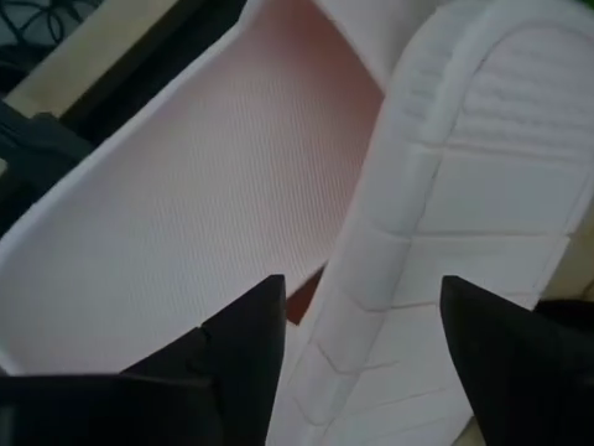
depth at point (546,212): 4.8 in
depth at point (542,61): 3.8 in
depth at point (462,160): 3.9 in
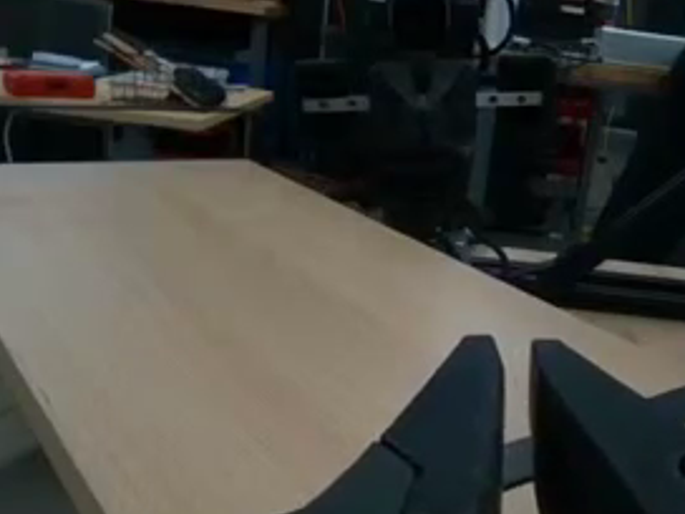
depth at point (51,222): 14.9 in
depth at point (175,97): 87.7 in
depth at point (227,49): 174.7 in
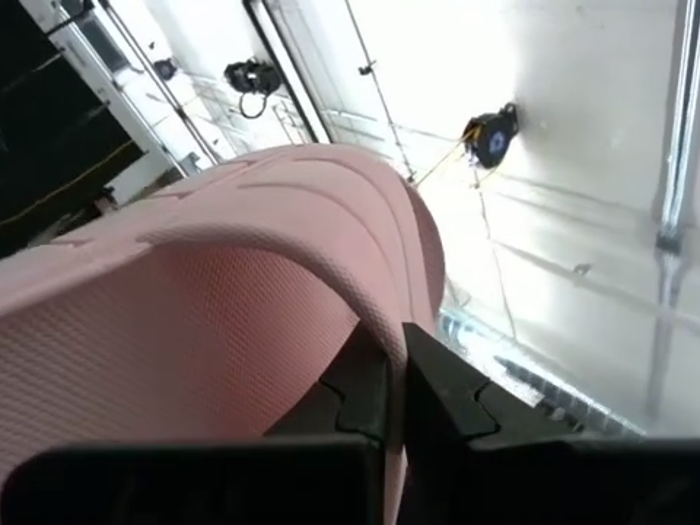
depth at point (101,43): 154.1 in
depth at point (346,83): 128.1 in
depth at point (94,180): 154.5 in
